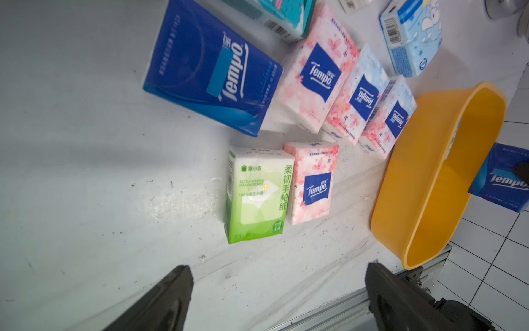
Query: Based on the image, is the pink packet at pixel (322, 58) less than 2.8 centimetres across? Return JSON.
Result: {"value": false}
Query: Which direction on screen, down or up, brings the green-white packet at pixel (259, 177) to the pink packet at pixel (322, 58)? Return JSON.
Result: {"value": "up"}
